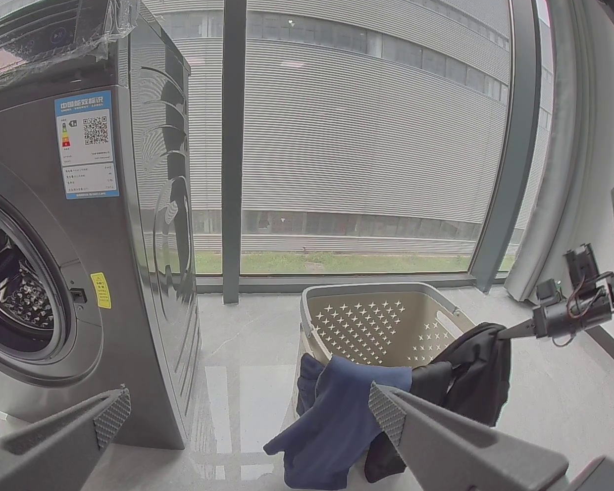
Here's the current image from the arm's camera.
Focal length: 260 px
Q: Depth to the washing machine at <66, 209>, please.
A: 21 cm
Q: Tell me the distance between the camera and point <162, 262>.
A: 36 cm
Q: Give me the range from the camera to point <332, 127>.
A: 103 cm
Q: Based on this photo, what's the distance between the washing machine at <66, 209> and point <330, 487>?
A: 71 cm
